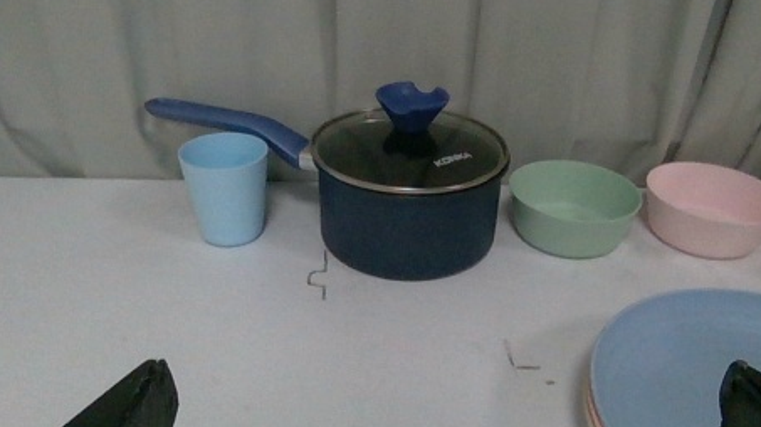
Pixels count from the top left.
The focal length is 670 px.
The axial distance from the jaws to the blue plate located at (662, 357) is 28 cm.
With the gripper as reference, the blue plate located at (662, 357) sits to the right.
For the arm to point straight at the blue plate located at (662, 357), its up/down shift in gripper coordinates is 24 cm down.
